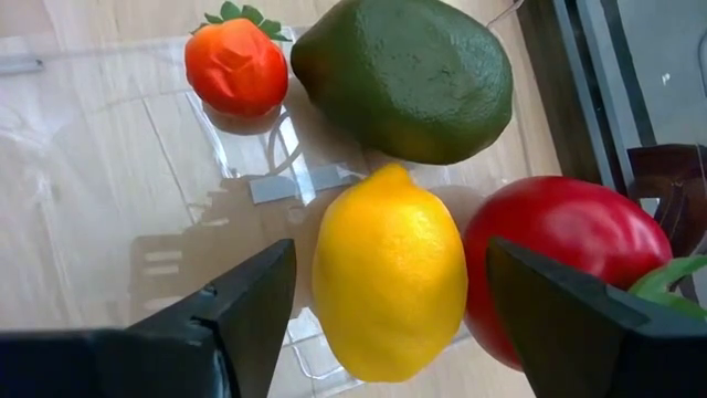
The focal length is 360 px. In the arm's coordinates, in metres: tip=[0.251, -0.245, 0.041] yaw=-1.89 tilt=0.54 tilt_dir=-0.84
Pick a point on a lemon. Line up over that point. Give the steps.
Lemon: at (386, 271)
Where the gripper would land: (385, 261)
Gap right in the image ~ -0.006 m
Gap up in the image ~ -0.002 m
Image right, in the arm's axes = (cos(yaw), sin(yaw)) = (cos(-1.89), sin(-1.89)) = (-0.314, -0.949)
Image up, in the arm's axes = (-sin(yaw), cos(yaw)) = (0.949, -0.314)
Move = gap right * image right + gap up * image up = -0.006 * (-0.314, -0.949) + (-0.002) * (0.949, -0.314) = (0.000, 0.006) m
New position = tip + move = (0.251, -0.245) + (0.000, 0.006) = (0.251, -0.239) m
Distance to move = sqrt(0.000**2 + 0.006**2) = 0.006 m
Lined up before moving (within 0.02 m)? 0.006 < 0.02, so yes
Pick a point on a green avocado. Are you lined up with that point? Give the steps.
Green avocado: at (403, 75)
Where the gripper would land: (385, 261)
Gap right in the image ~ 0.003 m
Gap up in the image ~ 0.056 m
Image right, in the arm's axes = (cos(yaw), sin(yaw)) = (cos(-1.89), sin(-1.89)) = (-0.314, -0.949)
Image up, in the arm's axes = (-sin(yaw), cos(yaw)) = (0.949, -0.314)
Move = gap right * image right + gap up * image up = 0.003 * (-0.314, -0.949) + 0.056 * (0.949, -0.314) = (0.052, -0.020) m
New position = tip + move = (0.251, -0.245) + (0.052, -0.020) = (0.303, -0.265) m
Distance to move = sqrt(0.052**2 + (-0.020)**2) = 0.056 m
Lined up (within 0.02 m)? 0.056 >= 0.02, so no
